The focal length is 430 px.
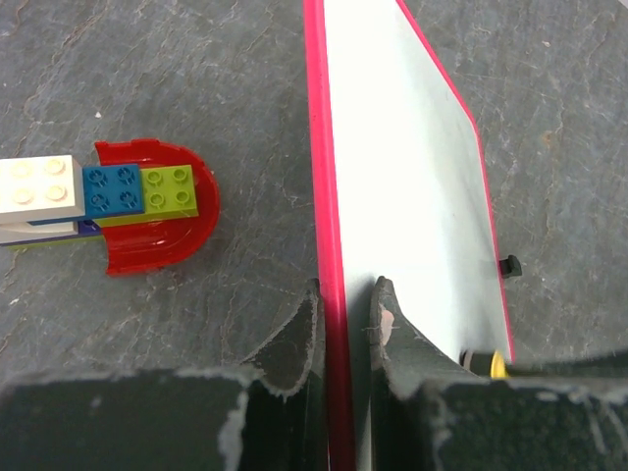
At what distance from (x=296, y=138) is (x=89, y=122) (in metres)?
0.16

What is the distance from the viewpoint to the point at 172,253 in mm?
308

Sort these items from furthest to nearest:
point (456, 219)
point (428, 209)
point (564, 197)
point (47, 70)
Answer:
point (564, 197), point (47, 70), point (456, 219), point (428, 209)

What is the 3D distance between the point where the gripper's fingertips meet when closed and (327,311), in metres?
0.04

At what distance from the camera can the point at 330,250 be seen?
12.6 centimetres

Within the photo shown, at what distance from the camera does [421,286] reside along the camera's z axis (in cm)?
18.4

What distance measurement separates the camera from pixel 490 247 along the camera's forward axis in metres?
0.33

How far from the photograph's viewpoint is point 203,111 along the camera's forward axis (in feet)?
1.19

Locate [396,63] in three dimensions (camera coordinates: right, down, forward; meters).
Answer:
(0.042, -0.087, 0.210)

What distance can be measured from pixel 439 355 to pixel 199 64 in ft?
1.18

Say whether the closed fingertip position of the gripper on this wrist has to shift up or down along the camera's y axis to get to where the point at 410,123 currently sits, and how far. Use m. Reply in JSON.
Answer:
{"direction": "up", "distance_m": 0.076}

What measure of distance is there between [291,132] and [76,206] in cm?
18.1

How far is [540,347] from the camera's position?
36.4 cm

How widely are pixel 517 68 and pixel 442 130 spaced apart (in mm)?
254

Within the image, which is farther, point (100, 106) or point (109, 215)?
point (100, 106)

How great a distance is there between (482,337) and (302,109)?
0.800 feet

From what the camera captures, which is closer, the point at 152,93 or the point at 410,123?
the point at 410,123

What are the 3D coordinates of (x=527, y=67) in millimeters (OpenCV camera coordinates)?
(235, -186, 444)

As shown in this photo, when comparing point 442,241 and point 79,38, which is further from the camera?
point 79,38

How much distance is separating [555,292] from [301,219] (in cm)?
25.0

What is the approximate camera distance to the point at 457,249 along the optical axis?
0.812 ft

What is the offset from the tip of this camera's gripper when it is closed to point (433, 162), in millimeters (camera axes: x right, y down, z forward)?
(53, -60, 83)

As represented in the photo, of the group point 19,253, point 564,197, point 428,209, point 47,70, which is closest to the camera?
point 428,209

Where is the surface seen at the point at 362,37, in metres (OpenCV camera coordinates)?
(0.021, -0.083, 0.175)

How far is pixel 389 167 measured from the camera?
0.565 feet

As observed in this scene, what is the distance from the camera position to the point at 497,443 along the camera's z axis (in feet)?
0.10

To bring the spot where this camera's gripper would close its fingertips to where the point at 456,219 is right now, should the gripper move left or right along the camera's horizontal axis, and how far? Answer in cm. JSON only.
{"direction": "right", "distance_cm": 7.6}
